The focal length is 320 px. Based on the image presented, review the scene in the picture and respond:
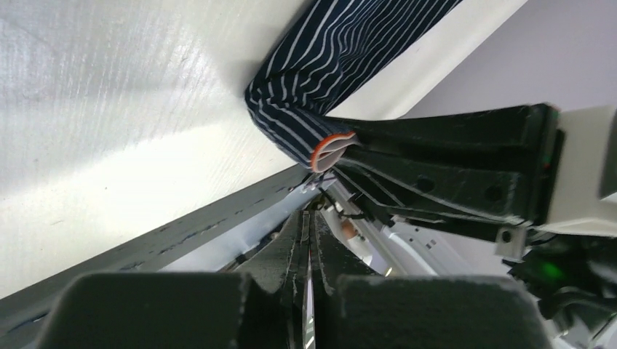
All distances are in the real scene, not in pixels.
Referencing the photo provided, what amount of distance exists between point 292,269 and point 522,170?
0.406ft

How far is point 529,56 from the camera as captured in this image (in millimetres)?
621

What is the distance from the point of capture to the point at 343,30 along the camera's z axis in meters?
0.161

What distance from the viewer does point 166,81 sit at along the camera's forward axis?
0.383 feet

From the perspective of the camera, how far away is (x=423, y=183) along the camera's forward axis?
0.168m

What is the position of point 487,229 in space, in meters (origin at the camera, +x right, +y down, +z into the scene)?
(0.089, 0.024, 0.167)

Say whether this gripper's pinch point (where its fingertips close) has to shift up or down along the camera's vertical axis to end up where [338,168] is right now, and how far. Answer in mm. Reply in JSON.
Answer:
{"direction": "up", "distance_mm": 29}

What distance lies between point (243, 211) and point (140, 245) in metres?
0.161

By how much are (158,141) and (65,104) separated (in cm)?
5.1

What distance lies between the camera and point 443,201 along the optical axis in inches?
6.30

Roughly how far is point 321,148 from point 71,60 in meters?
0.100

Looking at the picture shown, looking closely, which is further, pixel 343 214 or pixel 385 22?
pixel 343 214

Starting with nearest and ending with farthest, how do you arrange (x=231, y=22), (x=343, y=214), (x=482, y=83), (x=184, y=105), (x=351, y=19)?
1. (x=231, y=22)
2. (x=184, y=105)
3. (x=351, y=19)
4. (x=343, y=214)
5. (x=482, y=83)

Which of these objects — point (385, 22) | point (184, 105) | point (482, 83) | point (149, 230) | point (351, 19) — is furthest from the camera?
point (482, 83)

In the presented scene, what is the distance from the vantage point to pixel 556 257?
237mm

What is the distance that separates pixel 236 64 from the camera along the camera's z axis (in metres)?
0.138

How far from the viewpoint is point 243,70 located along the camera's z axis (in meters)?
0.146

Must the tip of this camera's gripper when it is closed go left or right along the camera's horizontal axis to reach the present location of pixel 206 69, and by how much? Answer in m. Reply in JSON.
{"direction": "left", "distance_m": 0.045}

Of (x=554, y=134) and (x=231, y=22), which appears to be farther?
(x=554, y=134)

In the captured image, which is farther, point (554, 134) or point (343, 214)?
point (343, 214)

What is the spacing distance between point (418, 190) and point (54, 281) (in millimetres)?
226

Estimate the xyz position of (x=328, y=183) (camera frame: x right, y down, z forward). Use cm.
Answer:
(1.6, 0.1, 57.0)

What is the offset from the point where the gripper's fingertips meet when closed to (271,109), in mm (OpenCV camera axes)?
(-23, -55, 7)

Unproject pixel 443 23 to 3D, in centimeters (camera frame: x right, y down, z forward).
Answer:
(12.4, -16.2, 31.3)

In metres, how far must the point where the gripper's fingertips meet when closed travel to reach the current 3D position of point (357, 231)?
0.416

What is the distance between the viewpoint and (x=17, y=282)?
0.522 feet

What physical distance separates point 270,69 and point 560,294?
0.254 meters
